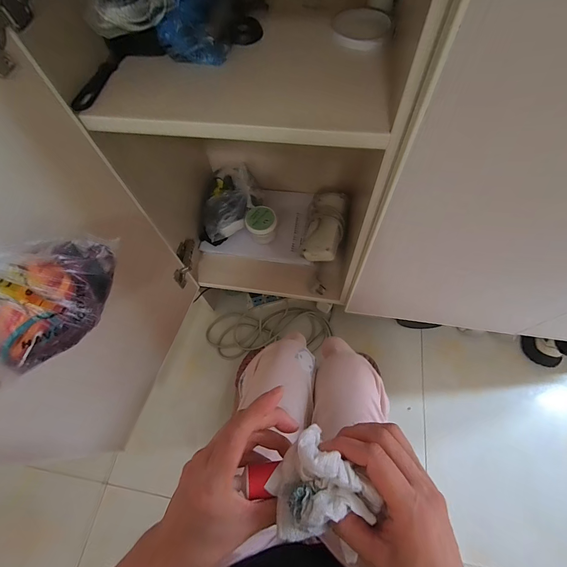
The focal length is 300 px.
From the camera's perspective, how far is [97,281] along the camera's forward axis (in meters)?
0.328

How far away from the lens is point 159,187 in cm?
60.8

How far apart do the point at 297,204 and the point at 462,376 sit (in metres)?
0.671

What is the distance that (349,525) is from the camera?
208 millimetres

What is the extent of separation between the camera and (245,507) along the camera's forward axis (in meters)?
0.210

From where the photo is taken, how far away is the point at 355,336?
0.892 m

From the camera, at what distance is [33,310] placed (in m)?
0.290

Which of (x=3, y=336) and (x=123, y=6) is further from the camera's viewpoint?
(x=123, y=6)

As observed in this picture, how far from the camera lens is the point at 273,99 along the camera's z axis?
0.451 meters

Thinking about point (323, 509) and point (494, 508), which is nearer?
point (323, 509)

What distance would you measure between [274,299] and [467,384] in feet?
1.973

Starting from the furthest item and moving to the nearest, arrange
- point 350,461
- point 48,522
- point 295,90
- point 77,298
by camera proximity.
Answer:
point 48,522, point 295,90, point 77,298, point 350,461

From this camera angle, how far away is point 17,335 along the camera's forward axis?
0.285m

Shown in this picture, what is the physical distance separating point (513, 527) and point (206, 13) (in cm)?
117.8

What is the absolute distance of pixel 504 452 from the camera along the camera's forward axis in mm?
775

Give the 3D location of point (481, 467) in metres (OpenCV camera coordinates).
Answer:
(0.516, 0.480, 0.776)

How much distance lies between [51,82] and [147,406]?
0.772m

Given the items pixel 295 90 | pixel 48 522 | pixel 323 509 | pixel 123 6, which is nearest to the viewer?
pixel 323 509

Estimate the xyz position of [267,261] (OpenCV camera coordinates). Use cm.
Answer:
(-4.2, -5.6, 75.3)

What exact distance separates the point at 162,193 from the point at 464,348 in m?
0.894

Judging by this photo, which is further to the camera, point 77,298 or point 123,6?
point 123,6

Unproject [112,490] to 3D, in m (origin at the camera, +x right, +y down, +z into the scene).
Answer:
(-0.442, 0.534, 0.767)

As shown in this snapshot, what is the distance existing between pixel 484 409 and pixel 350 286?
0.564 meters
